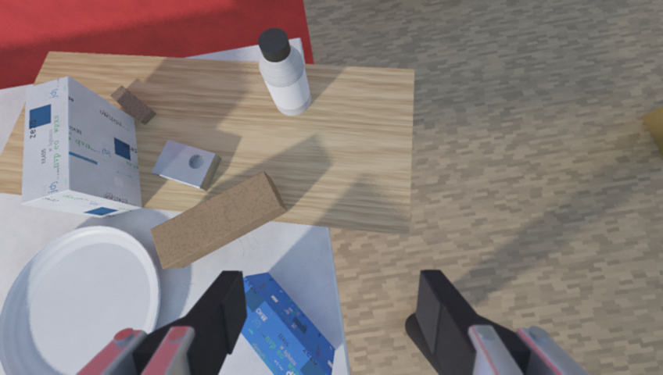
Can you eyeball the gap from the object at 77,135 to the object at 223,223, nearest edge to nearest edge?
5 centimeters
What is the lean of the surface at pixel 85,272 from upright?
90°
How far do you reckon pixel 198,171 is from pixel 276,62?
16 centimeters
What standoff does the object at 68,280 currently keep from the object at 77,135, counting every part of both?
1 centimeter
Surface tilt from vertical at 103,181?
0°
